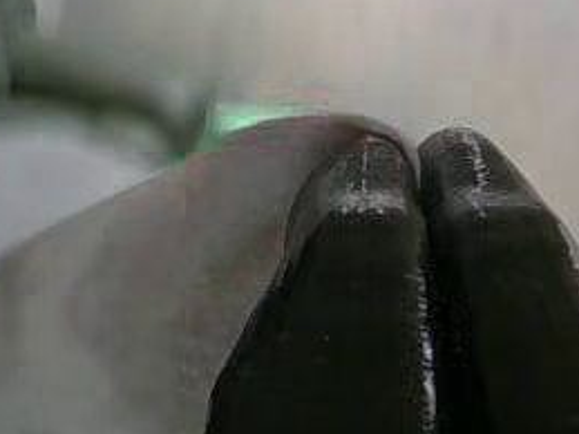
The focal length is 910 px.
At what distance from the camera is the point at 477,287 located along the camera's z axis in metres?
0.066

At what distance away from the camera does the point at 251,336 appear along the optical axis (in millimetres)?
68

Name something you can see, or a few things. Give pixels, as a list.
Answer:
- wrapper (95,365)

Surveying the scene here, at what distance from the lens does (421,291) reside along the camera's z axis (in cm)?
6.6

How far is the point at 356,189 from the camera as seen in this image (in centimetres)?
7.8

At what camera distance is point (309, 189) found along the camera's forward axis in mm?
82
